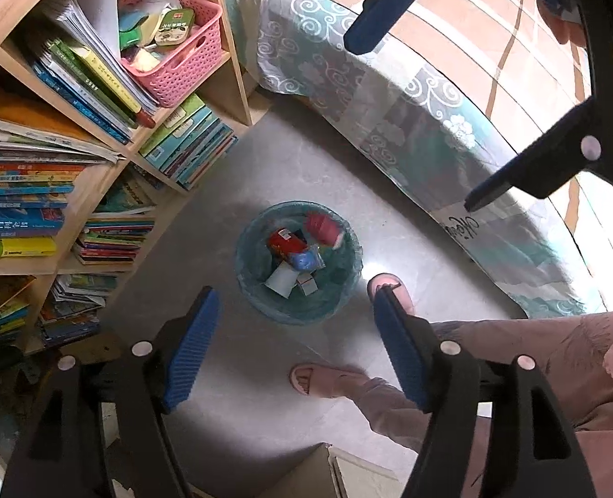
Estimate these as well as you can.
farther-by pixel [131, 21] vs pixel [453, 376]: 23.7 cm.
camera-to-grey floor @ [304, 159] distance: 84.3 cm.
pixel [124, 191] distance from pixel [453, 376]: 86.9 cm.
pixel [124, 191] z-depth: 68.7 cm.
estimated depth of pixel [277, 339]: 80.7 cm.
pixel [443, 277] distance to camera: 85.1 cm.
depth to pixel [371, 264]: 84.0 cm.
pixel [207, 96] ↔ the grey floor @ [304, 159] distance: 37.7 cm.
